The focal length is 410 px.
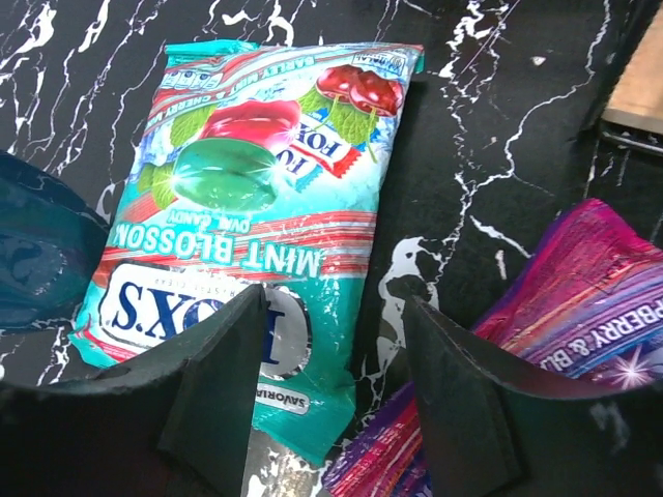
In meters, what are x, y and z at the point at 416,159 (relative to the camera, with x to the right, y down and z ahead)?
(0.034, -0.039, 0.171)

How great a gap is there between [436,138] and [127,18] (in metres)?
0.220

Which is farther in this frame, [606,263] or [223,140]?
[223,140]

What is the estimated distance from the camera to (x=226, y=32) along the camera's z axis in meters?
0.227

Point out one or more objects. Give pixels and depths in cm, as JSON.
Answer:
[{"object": "purple bag", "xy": [580, 311], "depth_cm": 11.6}]

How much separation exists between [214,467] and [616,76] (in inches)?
7.01

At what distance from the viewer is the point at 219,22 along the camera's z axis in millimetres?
231

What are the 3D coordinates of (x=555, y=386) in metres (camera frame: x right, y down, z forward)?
(0.038, 0.023, 0.069)

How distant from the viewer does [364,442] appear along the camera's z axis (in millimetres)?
136

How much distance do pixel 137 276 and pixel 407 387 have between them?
0.113 meters

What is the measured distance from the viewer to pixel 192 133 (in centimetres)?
17.3

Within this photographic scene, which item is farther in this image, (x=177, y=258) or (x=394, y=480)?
(x=177, y=258)

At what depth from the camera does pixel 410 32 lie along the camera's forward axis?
19.0 cm

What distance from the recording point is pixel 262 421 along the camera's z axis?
0.150m

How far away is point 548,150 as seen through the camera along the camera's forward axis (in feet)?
0.513

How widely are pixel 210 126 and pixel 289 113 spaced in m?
0.036

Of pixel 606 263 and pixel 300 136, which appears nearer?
pixel 606 263

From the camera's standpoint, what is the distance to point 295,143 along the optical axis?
0.155 m
